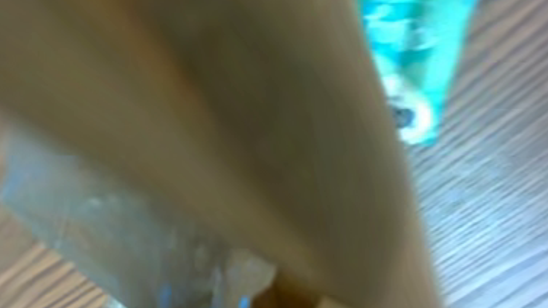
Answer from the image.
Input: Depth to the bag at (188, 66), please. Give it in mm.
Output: 198 mm.
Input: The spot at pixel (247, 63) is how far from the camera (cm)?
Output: 19.8 cm.
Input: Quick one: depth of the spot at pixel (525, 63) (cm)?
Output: 19.8 cm.
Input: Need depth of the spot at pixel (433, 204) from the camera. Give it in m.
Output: 0.225 m.
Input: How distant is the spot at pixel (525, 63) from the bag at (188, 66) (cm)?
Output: 13.5 cm.
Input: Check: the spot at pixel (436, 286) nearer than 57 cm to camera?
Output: Yes.
